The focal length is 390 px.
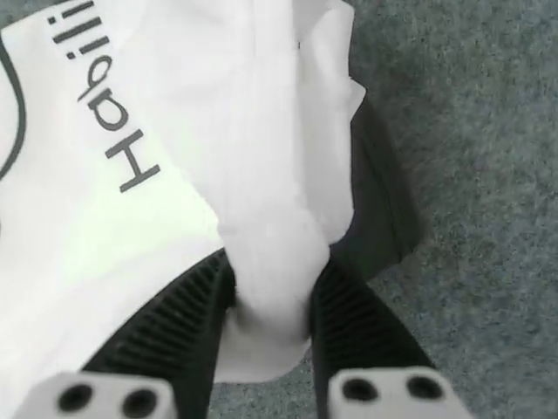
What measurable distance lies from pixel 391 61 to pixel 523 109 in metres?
0.069

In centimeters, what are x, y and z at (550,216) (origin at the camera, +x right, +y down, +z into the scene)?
(14.1, 0.6, 20.2)

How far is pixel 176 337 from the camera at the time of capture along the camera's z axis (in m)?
0.091

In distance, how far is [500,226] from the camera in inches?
7.95

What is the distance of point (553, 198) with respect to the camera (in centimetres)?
20.0

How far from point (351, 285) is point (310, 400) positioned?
0.134 metres

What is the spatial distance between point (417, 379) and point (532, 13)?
0.189 m

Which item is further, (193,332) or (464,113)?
(464,113)

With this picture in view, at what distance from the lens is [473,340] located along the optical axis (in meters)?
0.212

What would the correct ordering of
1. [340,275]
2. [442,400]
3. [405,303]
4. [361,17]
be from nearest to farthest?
1. [442,400]
2. [340,275]
3. [361,17]
4. [405,303]

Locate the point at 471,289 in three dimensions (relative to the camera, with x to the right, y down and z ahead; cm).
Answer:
(10.3, 4.4, 20.7)

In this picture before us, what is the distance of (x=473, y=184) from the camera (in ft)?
0.648

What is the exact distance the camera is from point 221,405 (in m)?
0.212

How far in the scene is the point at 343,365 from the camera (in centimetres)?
8.4

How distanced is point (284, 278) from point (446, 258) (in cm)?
12.1

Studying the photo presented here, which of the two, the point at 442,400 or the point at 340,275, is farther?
the point at 340,275

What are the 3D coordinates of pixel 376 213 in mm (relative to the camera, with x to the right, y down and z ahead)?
(51, 4, 197)

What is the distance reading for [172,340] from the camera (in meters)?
0.091

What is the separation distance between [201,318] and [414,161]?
0.139m

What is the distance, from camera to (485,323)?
8.30 inches

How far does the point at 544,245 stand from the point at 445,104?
0.297 feet

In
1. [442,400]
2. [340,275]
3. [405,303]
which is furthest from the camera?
[405,303]

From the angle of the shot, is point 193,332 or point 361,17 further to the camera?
point 361,17
